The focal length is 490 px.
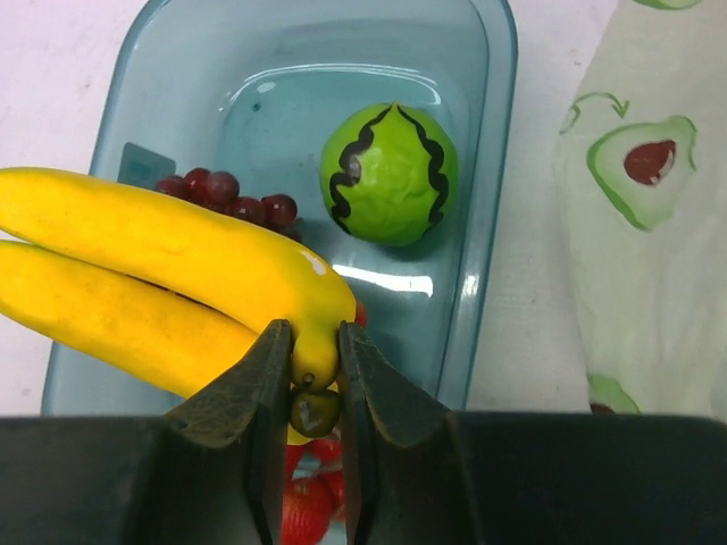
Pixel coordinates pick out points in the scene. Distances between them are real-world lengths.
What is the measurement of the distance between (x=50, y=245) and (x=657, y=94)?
0.858 feet

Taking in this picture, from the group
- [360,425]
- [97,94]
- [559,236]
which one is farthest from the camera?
[97,94]

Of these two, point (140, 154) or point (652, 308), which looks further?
point (140, 154)

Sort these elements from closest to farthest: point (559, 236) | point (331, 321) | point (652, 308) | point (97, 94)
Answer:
1. point (331, 321)
2. point (652, 308)
3. point (559, 236)
4. point (97, 94)

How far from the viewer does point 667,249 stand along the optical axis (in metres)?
0.186

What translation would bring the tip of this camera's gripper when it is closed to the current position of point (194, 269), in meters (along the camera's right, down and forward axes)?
(-0.042, -0.019, 0.016)

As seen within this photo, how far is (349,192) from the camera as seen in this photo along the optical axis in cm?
26.1

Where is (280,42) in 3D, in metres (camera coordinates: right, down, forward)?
(-0.065, -0.178, 0.376)

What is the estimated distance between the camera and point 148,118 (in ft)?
1.075

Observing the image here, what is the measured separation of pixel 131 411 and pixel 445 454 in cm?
37.6

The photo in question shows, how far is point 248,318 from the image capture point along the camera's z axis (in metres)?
0.160

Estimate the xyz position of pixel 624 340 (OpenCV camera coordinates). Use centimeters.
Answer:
(9.8, 2.6, 19.4)

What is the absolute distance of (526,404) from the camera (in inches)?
11.86

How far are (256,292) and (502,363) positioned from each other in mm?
197

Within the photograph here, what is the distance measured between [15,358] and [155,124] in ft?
0.827

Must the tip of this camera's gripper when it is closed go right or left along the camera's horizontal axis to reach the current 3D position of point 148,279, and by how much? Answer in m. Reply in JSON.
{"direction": "left", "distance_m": 0.063}

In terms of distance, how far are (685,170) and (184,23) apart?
0.301m

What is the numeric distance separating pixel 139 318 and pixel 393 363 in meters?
0.185

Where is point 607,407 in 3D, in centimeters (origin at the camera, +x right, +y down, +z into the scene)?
(9.0, 5.0, 19.0)

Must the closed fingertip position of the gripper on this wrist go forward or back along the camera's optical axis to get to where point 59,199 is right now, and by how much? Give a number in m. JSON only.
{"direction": "forward", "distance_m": 0.025}

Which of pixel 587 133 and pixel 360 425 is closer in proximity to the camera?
pixel 360 425

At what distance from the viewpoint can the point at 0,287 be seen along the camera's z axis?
0.171 m

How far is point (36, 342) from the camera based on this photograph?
40.3 centimetres

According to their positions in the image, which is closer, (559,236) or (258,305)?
(258,305)

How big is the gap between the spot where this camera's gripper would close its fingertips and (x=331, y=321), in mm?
7

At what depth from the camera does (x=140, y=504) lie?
0.100 feet

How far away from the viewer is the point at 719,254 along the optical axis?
0.157 m
